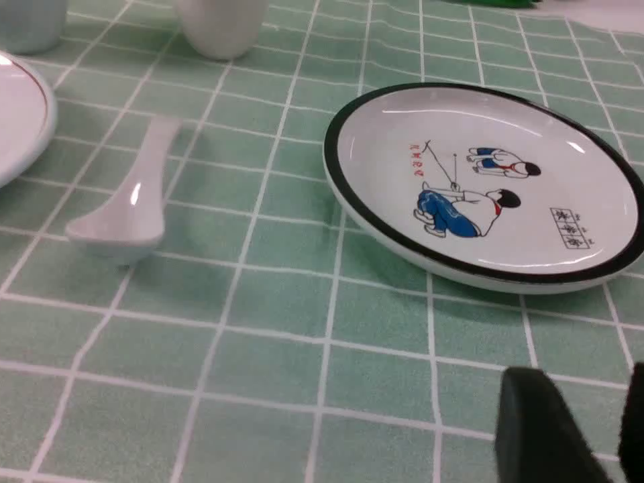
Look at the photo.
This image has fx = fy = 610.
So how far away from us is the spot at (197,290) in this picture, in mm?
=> 290 mm.
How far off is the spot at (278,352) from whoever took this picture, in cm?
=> 26.8 cm.
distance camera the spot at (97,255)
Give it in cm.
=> 29.6 cm.
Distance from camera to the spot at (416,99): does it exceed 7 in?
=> Yep.
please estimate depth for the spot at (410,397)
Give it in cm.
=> 25.7 cm.
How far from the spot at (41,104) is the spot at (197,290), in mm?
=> 153 mm.
